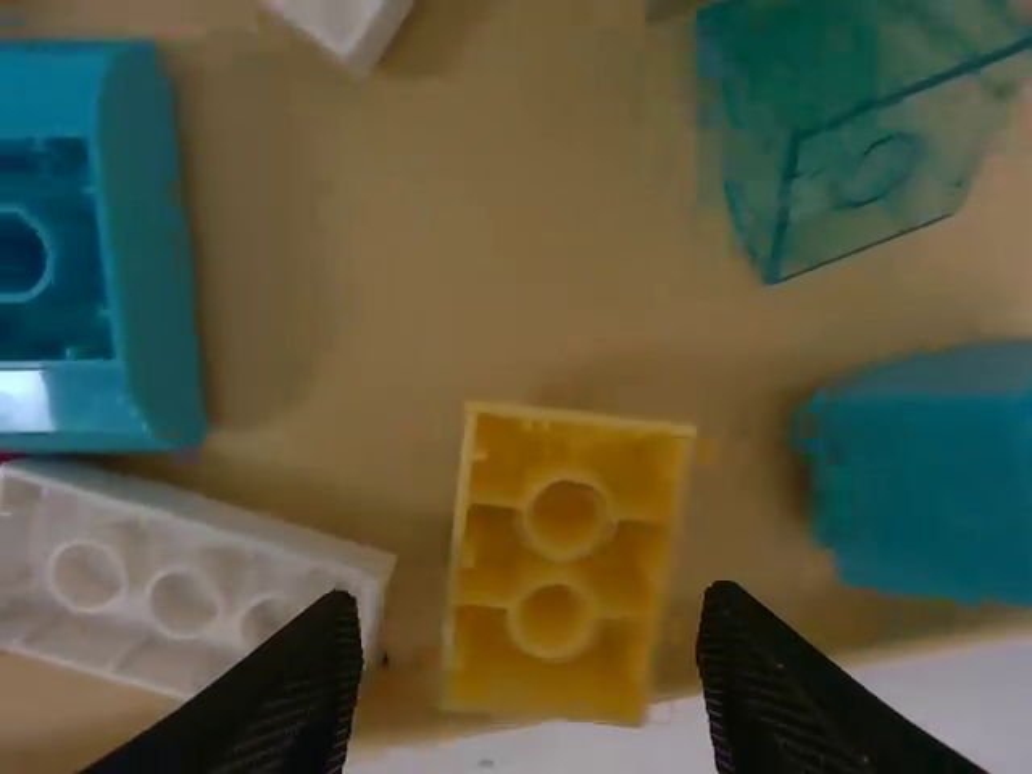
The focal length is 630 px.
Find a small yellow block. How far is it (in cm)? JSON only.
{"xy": [558, 605], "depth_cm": 8.9}
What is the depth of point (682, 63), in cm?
10.3
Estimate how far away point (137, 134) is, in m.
0.09
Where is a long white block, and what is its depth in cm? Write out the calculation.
Location: (178, 602)
Endpoints: (155, 690), (205, 499)
Span in pixels = sqrt((205 - 155)^2 + (690 - 499)^2) = 197 px
Real span: about 3.5 cm
Distance = focal length * real span / span in pixels = 630 * 3.5 / 197 = 11.2 cm
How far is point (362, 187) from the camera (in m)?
0.11
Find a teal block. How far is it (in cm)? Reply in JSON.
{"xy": [936, 476], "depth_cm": 8.8}
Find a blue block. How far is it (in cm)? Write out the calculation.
Location: (155, 273)
Endpoints: (103, 42), (103, 452)
Span in pixels = 452 - 42 = 410 px
Real span: about 5.9 cm
Distance = focal length * real span / span in pixels = 630 * 5.9 / 410 = 9.1 cm
